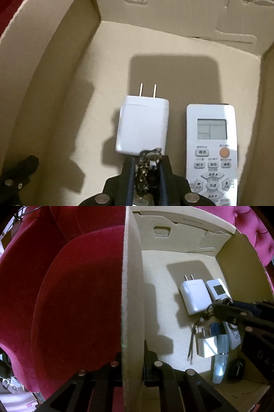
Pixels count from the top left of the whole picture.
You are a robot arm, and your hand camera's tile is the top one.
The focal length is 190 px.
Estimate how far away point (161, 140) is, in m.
0.153
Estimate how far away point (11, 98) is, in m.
0.115
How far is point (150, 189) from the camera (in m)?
0.109
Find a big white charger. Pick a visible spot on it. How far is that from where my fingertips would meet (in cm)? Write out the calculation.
Where the fingertips would meet: pixel (148, 164), depth ≈ 12.9 cm
Big white charger: pixel (142, 127), depth ≈ 15.7 cm
Forward = object depth − fingertip depth = 15.7 − 12.9 = 2.8 cm
Right of the fingertips ≈ -0.5 cm
Down from the fingertips ≈ -2.4 cm
Total distance = √(forward² + right² + down²) = √(2.8² + (-0.5)² + (-2.4)²) = 3.7 cm
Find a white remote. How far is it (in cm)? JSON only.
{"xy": [213, 155], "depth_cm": 15.2}
